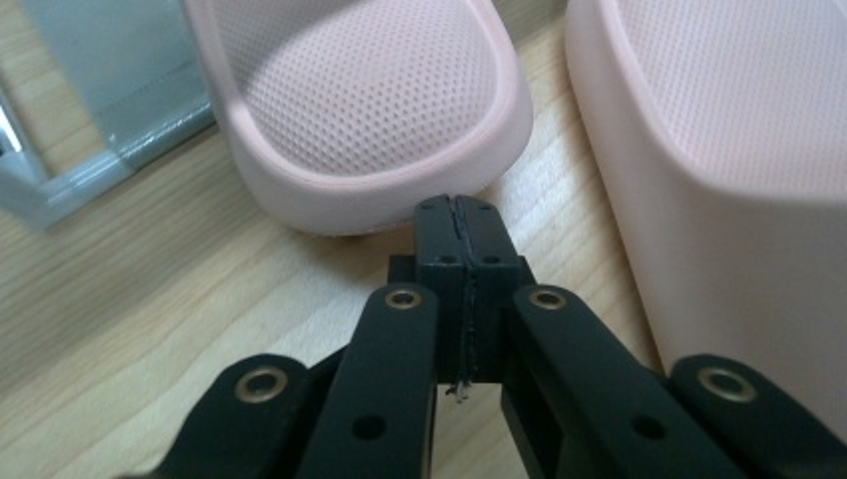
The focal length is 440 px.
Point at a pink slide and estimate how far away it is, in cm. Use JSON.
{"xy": [368, 102], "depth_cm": 10.8}
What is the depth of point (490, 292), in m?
0.081
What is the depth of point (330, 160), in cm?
10.9
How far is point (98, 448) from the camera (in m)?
0.121
